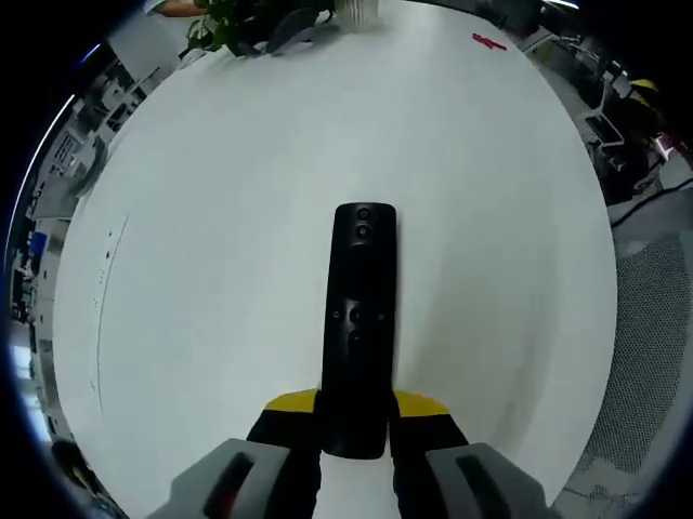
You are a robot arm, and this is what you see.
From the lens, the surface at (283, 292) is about 13.9 cm away.
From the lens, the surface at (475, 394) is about 11.7 cm away.
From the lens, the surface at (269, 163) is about 16.3 cm away.
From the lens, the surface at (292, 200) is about 15.3 cm away.
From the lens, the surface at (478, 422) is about 11.2 cm away.
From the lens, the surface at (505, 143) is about 16.0 cm away.
